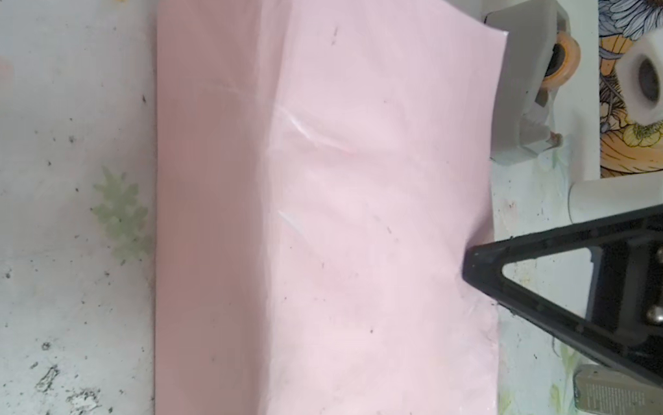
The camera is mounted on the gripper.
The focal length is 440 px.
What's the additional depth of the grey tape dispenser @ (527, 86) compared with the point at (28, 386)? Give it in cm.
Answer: 26.1
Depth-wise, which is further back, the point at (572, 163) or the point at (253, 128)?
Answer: point at (572, 163)
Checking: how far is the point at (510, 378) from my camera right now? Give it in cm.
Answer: 41.6
